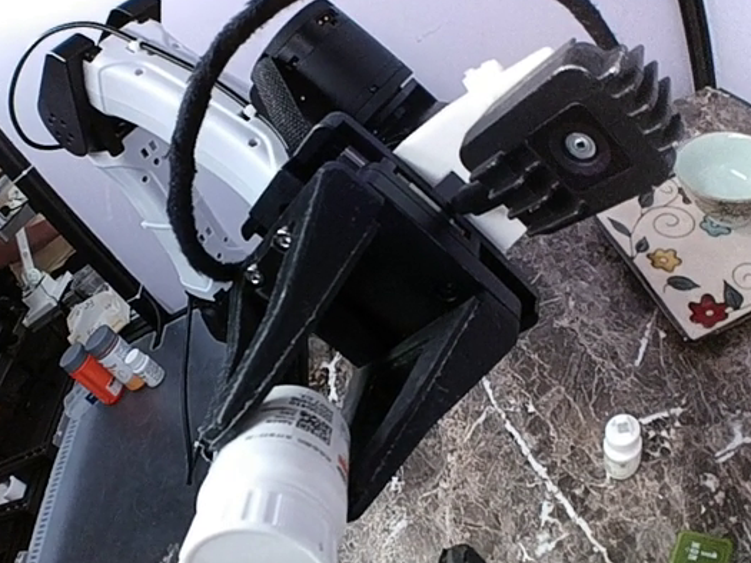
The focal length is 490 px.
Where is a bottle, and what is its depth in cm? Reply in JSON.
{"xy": [138, 360], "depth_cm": 70.7}
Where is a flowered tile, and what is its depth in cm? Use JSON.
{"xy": [710, 272], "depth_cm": 35.2}
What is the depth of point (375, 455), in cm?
12.3
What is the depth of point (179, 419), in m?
0.632
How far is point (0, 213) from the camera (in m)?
0.819
